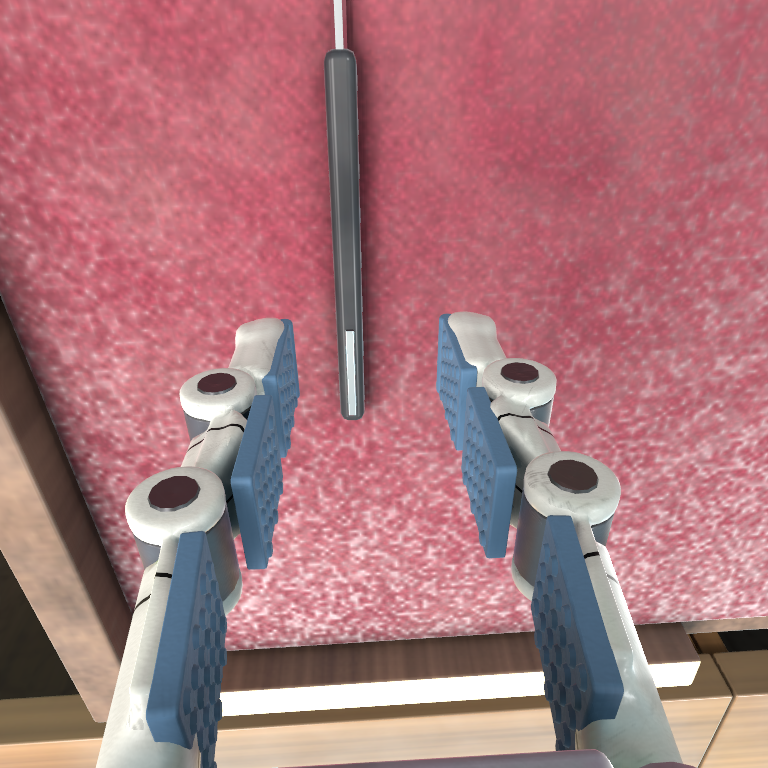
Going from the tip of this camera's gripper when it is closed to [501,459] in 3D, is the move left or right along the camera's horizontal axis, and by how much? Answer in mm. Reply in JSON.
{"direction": "right", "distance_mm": 23}

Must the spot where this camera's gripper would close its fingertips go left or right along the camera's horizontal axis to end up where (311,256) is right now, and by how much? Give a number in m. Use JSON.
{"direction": "left", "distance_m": 0.020}

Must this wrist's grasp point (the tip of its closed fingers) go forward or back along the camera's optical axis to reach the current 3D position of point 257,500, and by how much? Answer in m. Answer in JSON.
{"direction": "back", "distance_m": 0.037}

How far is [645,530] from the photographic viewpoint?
0.276 m

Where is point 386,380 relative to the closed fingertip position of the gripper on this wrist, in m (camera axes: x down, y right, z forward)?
(-0.003, 0.004, 0.086)

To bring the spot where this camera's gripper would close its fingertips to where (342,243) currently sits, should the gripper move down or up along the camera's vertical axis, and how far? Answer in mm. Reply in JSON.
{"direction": "up", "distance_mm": 46}

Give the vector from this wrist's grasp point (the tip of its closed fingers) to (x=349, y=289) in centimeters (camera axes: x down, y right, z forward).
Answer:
(-3.3, -0.8, 5.6)

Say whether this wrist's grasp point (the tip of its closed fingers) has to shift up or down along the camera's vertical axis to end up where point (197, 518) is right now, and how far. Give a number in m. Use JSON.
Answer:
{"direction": "down", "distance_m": 0.018}

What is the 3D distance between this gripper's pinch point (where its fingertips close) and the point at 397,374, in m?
0.085

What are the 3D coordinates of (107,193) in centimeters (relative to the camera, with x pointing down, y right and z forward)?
(-5.8, -8.4, 18.4)

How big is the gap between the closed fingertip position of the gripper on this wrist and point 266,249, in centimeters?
8.1

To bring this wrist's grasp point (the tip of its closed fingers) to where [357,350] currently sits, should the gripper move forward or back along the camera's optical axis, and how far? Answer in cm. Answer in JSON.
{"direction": "forward", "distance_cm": 6.8}

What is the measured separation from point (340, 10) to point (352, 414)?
12.6 cm

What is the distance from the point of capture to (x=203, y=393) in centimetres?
11.8

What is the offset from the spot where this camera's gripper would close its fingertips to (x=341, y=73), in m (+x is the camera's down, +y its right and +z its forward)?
(-0.085, -0.008, 0.022)

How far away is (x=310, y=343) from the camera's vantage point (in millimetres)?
216

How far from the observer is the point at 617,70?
17.3cm

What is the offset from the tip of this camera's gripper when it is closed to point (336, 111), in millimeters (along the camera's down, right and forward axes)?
(-77, -10, 27)
